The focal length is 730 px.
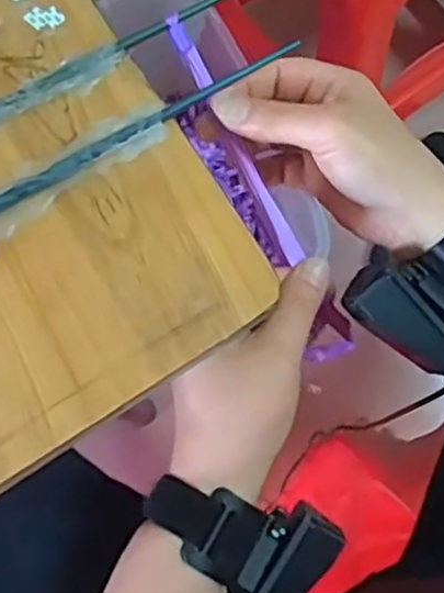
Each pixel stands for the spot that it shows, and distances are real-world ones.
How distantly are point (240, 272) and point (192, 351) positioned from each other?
4.3cm

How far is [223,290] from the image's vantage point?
35.5 cm

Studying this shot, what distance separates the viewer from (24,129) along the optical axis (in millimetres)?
378

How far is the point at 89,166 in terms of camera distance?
1.215ft

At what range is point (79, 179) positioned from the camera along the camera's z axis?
370 mm

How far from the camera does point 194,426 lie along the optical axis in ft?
1.215

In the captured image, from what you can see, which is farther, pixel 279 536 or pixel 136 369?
pixel 279 536

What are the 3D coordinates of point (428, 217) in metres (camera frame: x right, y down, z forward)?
(0.105, -0.040, 0.365)

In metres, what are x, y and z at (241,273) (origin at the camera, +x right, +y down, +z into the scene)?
(0.010, -0.012, 0.356)

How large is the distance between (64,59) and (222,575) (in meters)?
0.269

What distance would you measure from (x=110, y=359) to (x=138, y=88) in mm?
144

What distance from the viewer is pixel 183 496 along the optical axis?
36.1cm

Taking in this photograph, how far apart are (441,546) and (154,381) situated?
0.918ft

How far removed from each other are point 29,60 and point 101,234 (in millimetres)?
109

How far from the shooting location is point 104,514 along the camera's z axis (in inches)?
19.39

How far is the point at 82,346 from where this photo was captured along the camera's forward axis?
13.87 inches

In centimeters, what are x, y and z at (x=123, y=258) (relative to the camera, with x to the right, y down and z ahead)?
(-4.7, -1.9, 36.0)

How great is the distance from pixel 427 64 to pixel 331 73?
63.0 cm

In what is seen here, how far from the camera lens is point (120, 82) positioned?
0.385 m
